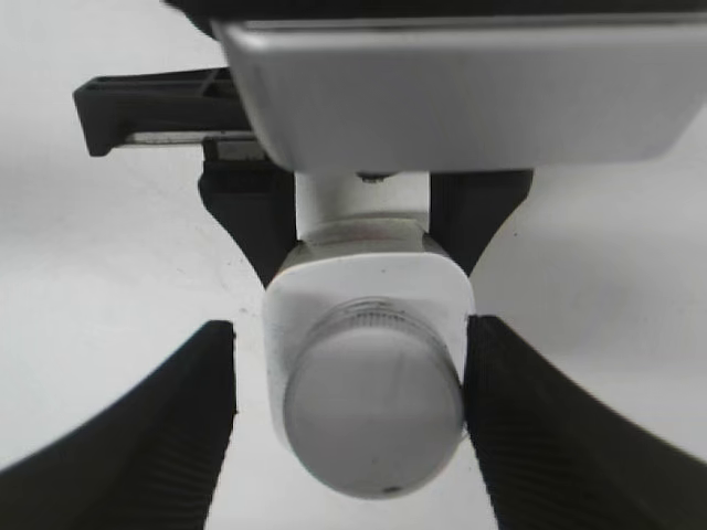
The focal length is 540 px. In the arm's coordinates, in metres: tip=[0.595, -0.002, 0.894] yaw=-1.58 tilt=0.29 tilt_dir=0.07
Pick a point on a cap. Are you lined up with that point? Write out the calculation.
Cap: pixel (373, 411)
Spot straight below the gripper: (350, 358)
Error right in the picture ≈ 0.005 m
Error up in the picture ≈ -0.009 m
Picture right, in the arm's axes = (cos(yaw), sin(yaw)) = (cos(-1.58), sin(-1.58)) = (-0.009, -1.000)
Picture up, in the arm's axes = (-sin(yaw), cos(yaw)) = (1.000, -0.009)
Move = error right × picture right + error up × picture up = 0.005 × (-0.009, -1.000) + (-0.009) × (1.000, -0.009) = (-0.009, -0.005) m
New position = tip + move = (0.595, -0.002) + (-0.009, -0.005) = (0.586, -0.007) m
Length of the move = √((-0.009)² + (-0.005)²) = 0.010 m
Lined up (within 0.02 m)? 0.010 < 0.02, so yes
